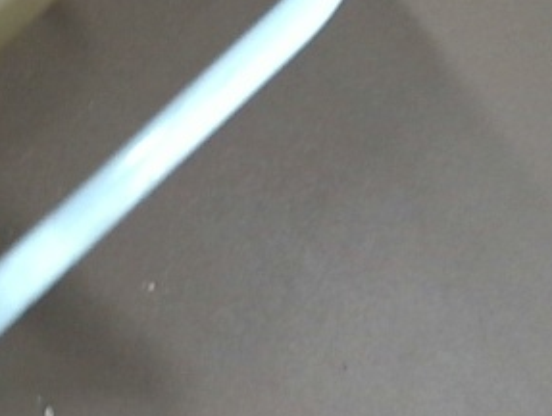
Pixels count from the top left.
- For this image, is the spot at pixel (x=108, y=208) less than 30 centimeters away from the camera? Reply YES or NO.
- YES
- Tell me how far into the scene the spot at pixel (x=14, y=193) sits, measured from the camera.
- roughly 24.0 centimeters
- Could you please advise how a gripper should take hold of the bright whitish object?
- Please line up the jaws to close across its narrow width, and grip it gently.
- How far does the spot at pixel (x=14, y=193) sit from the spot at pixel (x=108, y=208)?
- roughly 10.1 centimeters
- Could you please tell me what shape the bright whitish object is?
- It is a long, narrow, mostly straight strip.
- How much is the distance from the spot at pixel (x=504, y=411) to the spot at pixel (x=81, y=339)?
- roughly 16.2 centimeters
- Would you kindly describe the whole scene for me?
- A bright whitish strip runs diagonally across a plain brownish surface, on the left and upper part of a slightly blurry view. A bit of something pale yellowish shows in the top-left corner, and a few tiny light specks lie on the surface toward the lower left.
